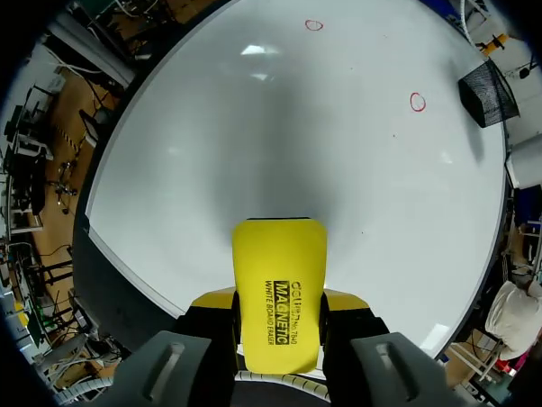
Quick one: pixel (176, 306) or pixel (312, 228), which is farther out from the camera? pixel (176, 306)
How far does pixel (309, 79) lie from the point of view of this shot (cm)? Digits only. 15.9
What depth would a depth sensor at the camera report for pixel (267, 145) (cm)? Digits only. 16.0
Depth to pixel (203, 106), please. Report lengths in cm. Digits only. 16.4
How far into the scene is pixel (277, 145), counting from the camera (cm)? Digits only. 15.9
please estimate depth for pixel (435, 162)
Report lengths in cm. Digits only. 15.1
